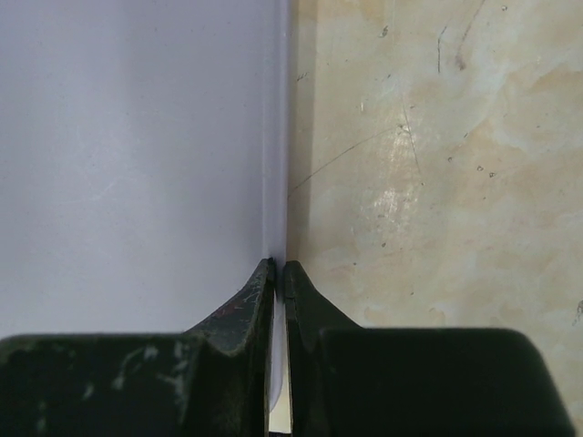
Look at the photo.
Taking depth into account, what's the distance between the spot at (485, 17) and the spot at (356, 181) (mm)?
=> 73 millimetres
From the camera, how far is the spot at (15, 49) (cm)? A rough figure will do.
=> 13 centimetres
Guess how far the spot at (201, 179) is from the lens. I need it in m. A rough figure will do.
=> 0.14 metres
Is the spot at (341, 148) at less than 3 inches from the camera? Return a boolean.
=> false
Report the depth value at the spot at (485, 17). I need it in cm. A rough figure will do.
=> 13 centimetres
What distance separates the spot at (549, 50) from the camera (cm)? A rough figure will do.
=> 13 centimetres
